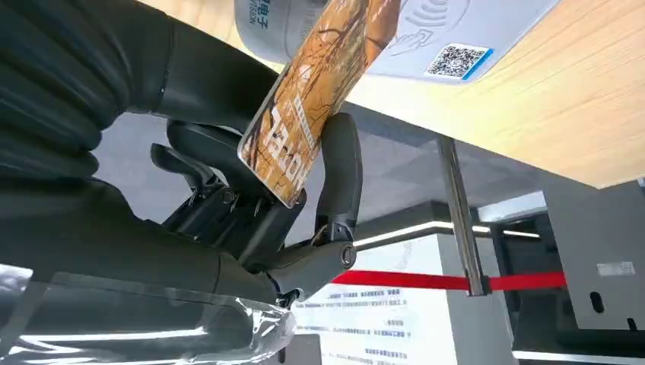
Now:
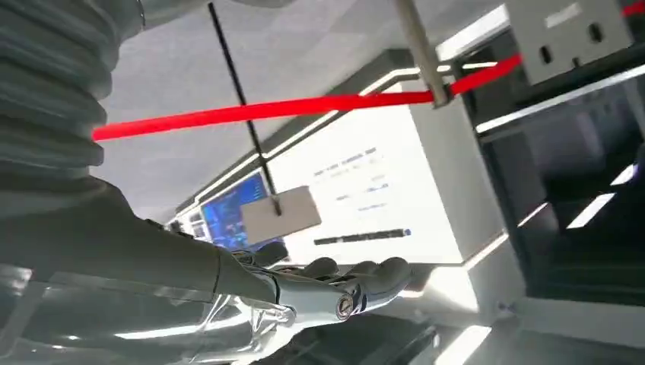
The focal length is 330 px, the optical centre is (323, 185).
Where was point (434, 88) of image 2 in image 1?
[472, 277]
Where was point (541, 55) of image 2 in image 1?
[591, 300]
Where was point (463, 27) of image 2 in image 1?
[509, 198]
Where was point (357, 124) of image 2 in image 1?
[385, 261]
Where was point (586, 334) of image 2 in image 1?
out of view
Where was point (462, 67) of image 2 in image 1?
[503, 232]
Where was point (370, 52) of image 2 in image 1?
[414, 199]
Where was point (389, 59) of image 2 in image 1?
[430, 210]
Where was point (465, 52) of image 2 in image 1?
[508, 219]
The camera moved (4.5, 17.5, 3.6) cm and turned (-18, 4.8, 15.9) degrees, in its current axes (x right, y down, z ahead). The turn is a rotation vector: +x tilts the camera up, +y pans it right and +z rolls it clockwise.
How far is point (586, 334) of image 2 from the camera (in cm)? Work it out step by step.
Same point in image 1: out of view, so can't triangulate
Estimated depth ≈ 289.1 cm
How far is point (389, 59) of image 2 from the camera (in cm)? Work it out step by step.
Same point in image 1: (430, 210)
Lens distortion: small
Without the rotation = (430, 210) rotated by (18, -4.8, -15.9) degrees = (392, 79)
Disparity in y = 79 − 59 = 20 px
Pixels from centre = 79 − 185 = -106 px
Depth = (focal length × move down − pixels from centre × move ahead) / disparity = (330 × 17.5 − (-106) × 3.6) / 20 = (5775 − (-381.6)) / 20 = 6156.6 / 20 = 307.8 cm
